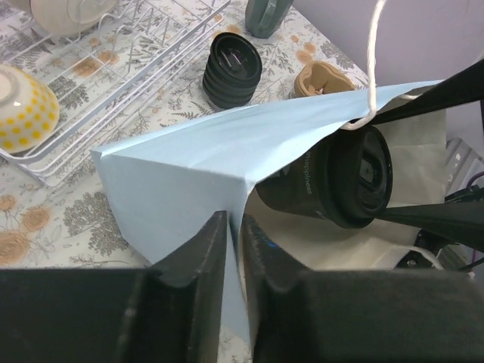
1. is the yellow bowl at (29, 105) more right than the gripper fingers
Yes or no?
no
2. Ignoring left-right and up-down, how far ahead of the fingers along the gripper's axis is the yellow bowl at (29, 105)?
0.212 meters
